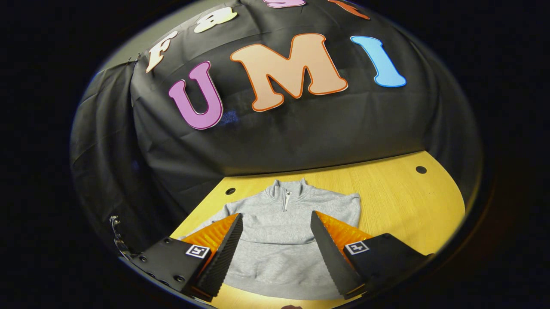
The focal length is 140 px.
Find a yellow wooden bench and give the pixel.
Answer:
[404,201]

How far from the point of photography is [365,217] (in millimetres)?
298

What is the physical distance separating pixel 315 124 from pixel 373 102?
10.47 inches

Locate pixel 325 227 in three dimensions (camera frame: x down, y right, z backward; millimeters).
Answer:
(72, 47, -107)

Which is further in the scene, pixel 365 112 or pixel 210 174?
pixel 210 174

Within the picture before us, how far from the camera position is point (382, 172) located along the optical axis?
1.418 feet

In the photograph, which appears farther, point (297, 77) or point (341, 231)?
point (297, 77)

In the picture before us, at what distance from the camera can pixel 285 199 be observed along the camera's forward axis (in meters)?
0.480

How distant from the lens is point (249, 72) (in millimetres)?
416

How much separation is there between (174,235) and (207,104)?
679 mm

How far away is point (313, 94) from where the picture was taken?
0.438m

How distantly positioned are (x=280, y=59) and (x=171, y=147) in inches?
28.96

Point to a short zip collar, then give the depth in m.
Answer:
(278, 193), 0.518 m

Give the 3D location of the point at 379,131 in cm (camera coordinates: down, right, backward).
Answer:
(-12.1, 42.4, -43.6)

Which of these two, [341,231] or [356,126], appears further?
[356,126]

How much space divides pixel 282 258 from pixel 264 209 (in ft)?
0.756

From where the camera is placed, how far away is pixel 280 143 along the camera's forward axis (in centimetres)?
57.0

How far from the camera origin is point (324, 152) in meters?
0.549

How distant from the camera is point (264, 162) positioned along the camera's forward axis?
64.4 cm
